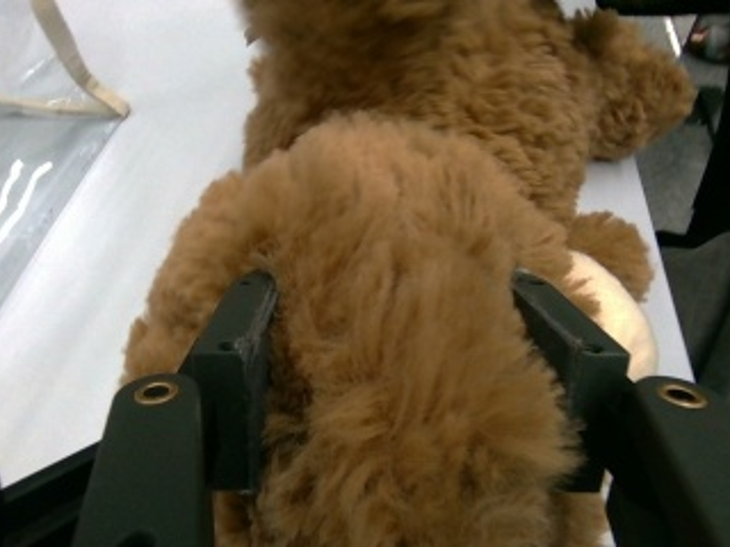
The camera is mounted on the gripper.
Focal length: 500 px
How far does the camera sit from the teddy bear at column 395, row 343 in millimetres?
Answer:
84 mm
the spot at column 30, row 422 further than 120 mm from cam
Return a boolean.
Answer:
true
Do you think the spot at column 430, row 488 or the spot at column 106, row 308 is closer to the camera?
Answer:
the spot at column 430, row 488
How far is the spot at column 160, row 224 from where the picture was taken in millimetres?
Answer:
253 mm
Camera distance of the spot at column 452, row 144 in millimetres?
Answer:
144 mm
